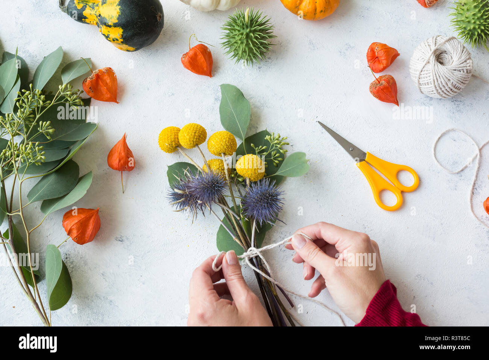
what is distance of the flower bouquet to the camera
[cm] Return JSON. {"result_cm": 60.6}
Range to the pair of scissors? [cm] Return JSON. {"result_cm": 60.5}
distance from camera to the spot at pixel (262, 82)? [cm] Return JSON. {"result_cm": 63.2}
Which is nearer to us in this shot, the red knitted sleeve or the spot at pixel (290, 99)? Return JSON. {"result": "red knitted sleeve"}
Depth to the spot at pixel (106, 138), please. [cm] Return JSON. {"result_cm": 63.5}
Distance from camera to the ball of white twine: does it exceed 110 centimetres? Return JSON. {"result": false}
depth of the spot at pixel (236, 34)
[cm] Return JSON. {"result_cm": 59.3}
